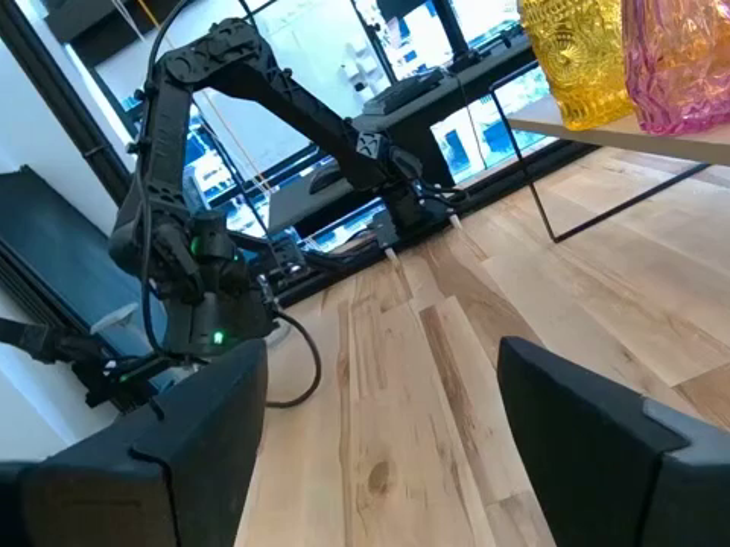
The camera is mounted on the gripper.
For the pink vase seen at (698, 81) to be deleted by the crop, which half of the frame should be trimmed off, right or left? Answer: Right.
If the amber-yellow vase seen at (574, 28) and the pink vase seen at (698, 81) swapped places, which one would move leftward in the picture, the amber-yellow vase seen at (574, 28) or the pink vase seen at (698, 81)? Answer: The pink vase.
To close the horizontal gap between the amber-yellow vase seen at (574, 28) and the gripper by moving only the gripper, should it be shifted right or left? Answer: Right.
